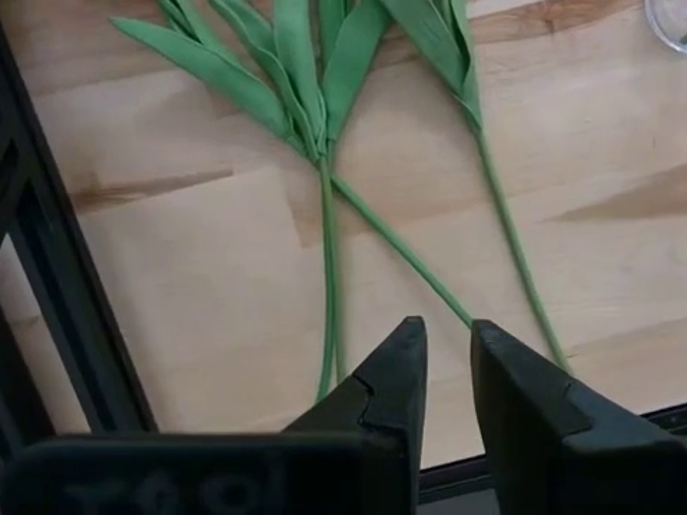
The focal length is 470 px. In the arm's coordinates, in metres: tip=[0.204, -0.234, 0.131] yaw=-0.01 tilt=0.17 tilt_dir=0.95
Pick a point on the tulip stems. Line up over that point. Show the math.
Tulip stems: at (405, 255)
Spot straight below the gripper: (407, 244)
Gap right in the picture: about -0.001 m
Gap up in the picture: about -0.005 m
Picture right, in the arm's axes = (cos(yaw), sin(yaw)) = (cos(-0.01), sin(-0.01)) = (1.000, -0.010)
Picture up, in the arm's axes = (-sin(yaw), cos(yaw)) = (0.010, 1.000)
Move = gap right * picture right + gap up * picture up = -0.001 * (1.000, -0.010) + (-0.005) * (0.010, 1.000) = (-0.001, -0.005) m
New position = tip + move = (0.204, -0.234) + (-0.001, -0.005) = (0.203, -0.239) m
Length of the move = sqrt((-0.001)^2 + (-0.005)^2) = 0.005 m
Lined up to begin with (within 0.02 m)? 0.005 < 0.02, so yes
